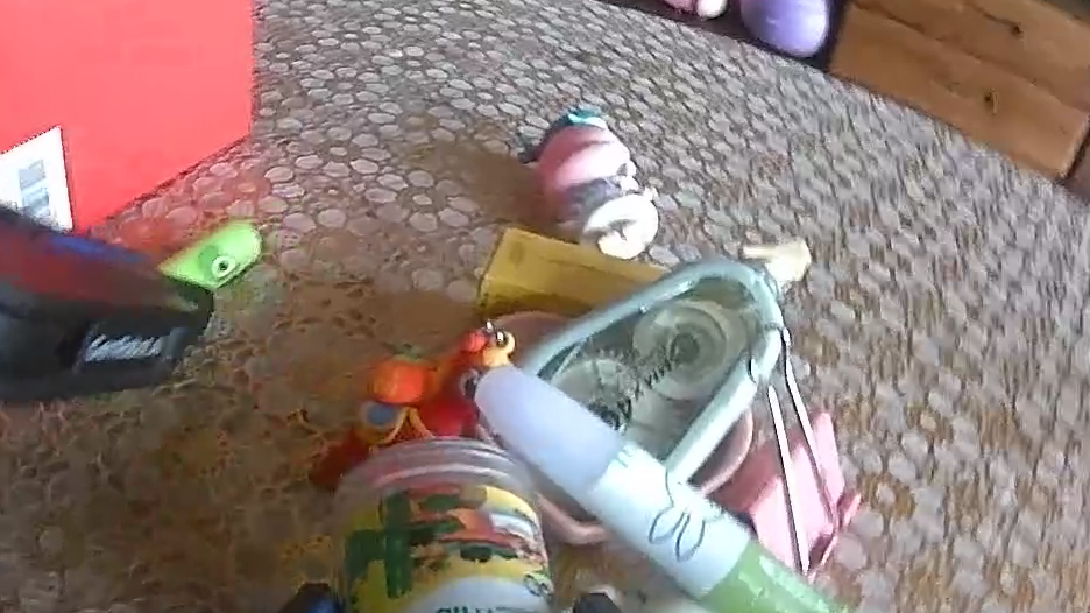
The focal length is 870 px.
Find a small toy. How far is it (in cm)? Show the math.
Location: (584, 164)
Edge pixels: (552, 212), (633, 166)
Apparent size = sqrt((633 - 552)^2 + (212 - 166)^2) = 93 px
Physical size ≈ 3.5 cm
Distance = focal length * physical size / apparent size = 870 * 3.5 / 93 = 32.7 cm
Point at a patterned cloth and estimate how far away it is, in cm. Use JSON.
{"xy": [1062, 427], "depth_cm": 27.5}
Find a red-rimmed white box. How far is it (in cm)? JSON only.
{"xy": [54, 43], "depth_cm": 23.2}
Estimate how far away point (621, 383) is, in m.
0.212
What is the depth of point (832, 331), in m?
0.295
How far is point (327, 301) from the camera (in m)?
0.273
